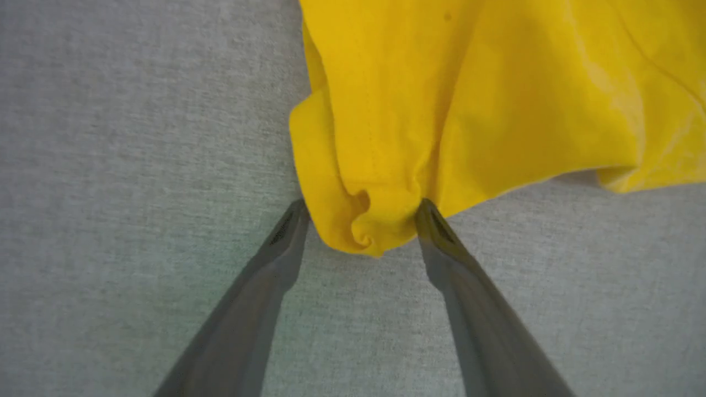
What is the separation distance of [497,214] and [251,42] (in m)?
0.112

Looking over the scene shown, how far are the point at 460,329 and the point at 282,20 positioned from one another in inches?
4.27

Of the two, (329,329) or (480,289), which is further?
(329,329)

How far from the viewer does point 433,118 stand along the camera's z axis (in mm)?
95

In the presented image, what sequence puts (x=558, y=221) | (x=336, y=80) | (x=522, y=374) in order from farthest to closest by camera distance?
(x=558, y=221) → (x=336, y=80) → (x=522, y=374)

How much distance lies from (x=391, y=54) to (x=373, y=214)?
0.178 feet

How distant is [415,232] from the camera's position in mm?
99

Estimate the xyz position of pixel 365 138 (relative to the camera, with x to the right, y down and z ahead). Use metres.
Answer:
(0.004, -0.017, 0.090)

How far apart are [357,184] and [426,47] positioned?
5.3 centimetres

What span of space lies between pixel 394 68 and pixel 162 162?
85 mm

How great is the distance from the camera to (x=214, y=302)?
3.85 inches

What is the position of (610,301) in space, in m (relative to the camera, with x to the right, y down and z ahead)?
(0.121, 0.053, 0.120)

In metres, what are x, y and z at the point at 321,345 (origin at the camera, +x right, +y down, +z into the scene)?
(-0.012, 0.063, 0.106)

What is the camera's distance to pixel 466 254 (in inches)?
2.99

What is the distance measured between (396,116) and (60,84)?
0.374 feet

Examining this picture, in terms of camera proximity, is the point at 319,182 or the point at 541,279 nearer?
the point at 319,182

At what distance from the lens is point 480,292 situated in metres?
0.065

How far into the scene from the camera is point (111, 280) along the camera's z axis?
93 millimetres

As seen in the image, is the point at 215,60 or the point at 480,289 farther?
the point at 215,60

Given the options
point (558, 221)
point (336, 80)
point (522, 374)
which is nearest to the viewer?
point (522, 374)

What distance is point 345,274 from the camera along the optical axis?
102mm

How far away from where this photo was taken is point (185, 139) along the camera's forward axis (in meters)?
0.090

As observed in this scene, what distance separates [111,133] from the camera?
87 mm
